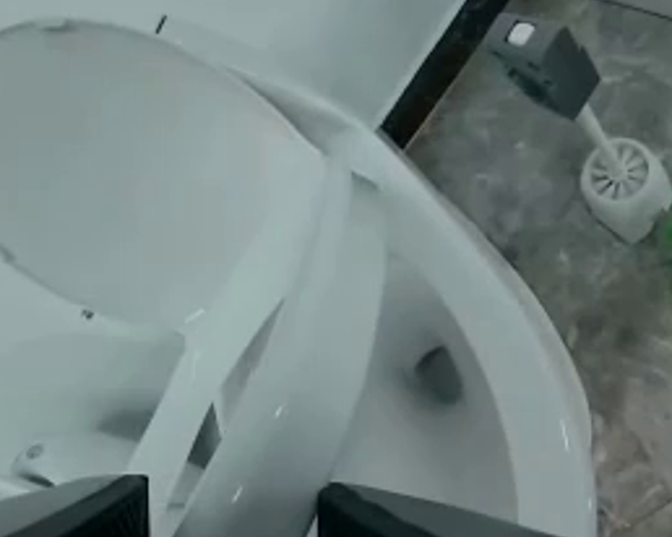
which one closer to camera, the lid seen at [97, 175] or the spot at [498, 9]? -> the lid seen at [97, 175]
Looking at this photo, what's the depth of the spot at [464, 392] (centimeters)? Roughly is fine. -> 50 centimeters
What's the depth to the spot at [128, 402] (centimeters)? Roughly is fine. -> 112 centimeters
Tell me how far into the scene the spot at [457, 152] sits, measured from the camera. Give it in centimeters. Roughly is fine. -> 81 centimeters
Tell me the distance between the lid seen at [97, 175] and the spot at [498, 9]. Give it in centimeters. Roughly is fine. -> 87 centimeters
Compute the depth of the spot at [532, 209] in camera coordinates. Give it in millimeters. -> 663 millimeters
